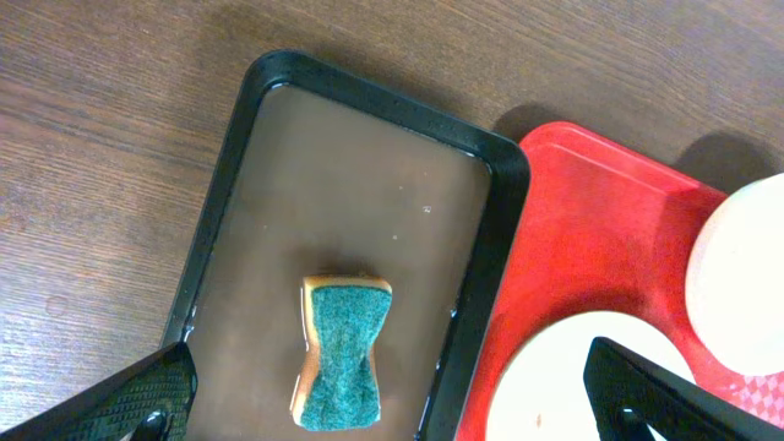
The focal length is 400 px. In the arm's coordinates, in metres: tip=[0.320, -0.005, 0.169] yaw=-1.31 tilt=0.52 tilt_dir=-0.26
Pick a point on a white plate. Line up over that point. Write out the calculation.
White plate: at (540, 408)
Where the gripper would land: (318, 268)
Gap right in the image: about 0.178 m
Gap up in the image: about -0.118 m
Image right, in the arm's axes = (cos(yaw), sin(yaw)) = (cos(-1.31), sin(-1.31)) = (0.258, -0.966)
Image up, in the arm's axes = (-sin(yaw), cos(yaw)) = (0.966, 0.258)
Move = gap right * image right + gap up * image up = 0.178 * (0.258, -0.966) + (-0.118) * (0.966, 0.258) = (-0.068, -0.202) m
Goal = tip + move = (0.320, -0.005) + (-0.068, -0.202) = (0.252, -0.207) m
Distance to move = sqrt((-0.068)^2 + (-0.202)^2) = 0.213 m
Already lined up (within 0.02 m)? 0.213 >= 0.02, so no
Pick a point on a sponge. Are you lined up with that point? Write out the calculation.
Sponge: at (336, 403)
Where the gripper would land: (318, 268)
Gap right in the image: about 0.009 m
Gap up in the image: about -0.080 m
Image right, in the arm's axes = (cos(yaw), sin(yaw)) = (cos(-1.31), sin(-1.31)) = (0.258, -0.966)
Image up, in the arm's axes = (-sin(yaw), cos(yaw)) = (0.966, 0.258)
Move = gap right * image right + gap up * image up = 0.009 * (0.258, -0.966) + (-0.080) * (0.966, 0.258) = (-0.075, -0.029) m
Goal = tip + move = (0.320, -0.005) + (-0.075, -0.029) = (0.245, -0.034) m
Distance to move = sqrt((-0.075)^2 + (-0.029)^2) = 0.080 m
Lined up (within 0.02 m)? 0.080 >= 0.02, so no
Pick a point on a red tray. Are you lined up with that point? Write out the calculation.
Red tray: at (616, 212)
Where the gripper would land: (318, 268)
Gap right in the image: about 0.249 m
Gap up in the image: about 0.041 m
Image right, in the arm's axes = (cos(yaw), sin(yaw)) = (cos(-1.31), sin(-1.31)) = (0.258, -0.966)
Image up, in the arm's axes = (-sin(yaw), cos(yaw)) = (0.966, 0.258)
Move = gap right * image right + gap up * image up = 0.249 * (0.258, -0.966) + 0.041 * (0.966, 0.258) = (0.104, -0.230) m
Goal = tip + move = (0.320, -0.005) + (0.104, -0.230) = (0.424, -0.235) m
Distance to move = sqrt(0.104^2 + (-0.230)^2) = 0.252 m
Lined up (within 0.02 m)? 0.252 >= 0.02, so no
